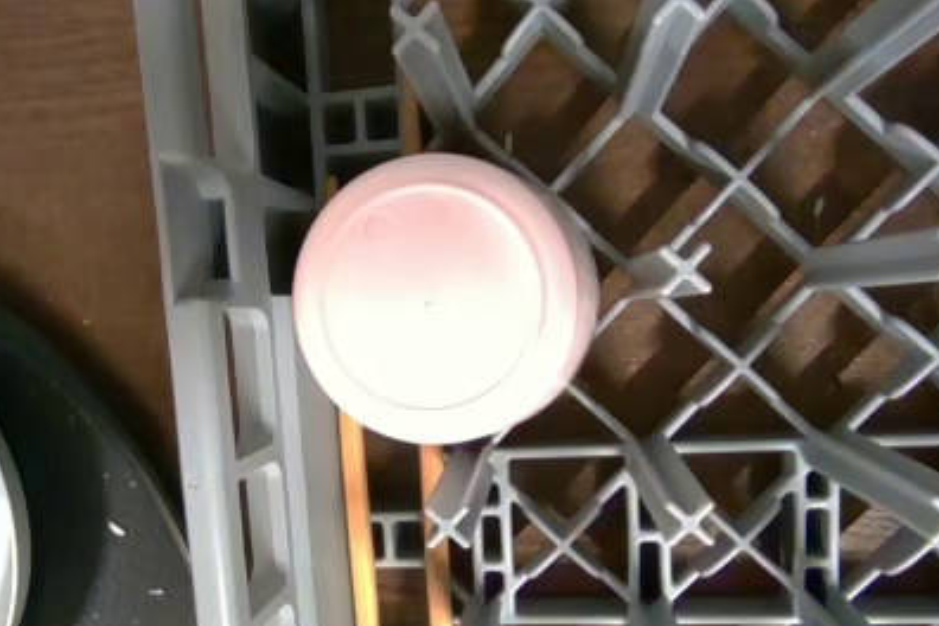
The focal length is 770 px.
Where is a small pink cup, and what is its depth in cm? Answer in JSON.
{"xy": [449, 278], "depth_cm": 15.1}
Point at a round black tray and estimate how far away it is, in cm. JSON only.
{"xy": [110, 622], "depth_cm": 29.4}
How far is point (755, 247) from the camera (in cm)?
24.2
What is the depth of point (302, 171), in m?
0.246
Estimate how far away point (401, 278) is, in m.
0.153
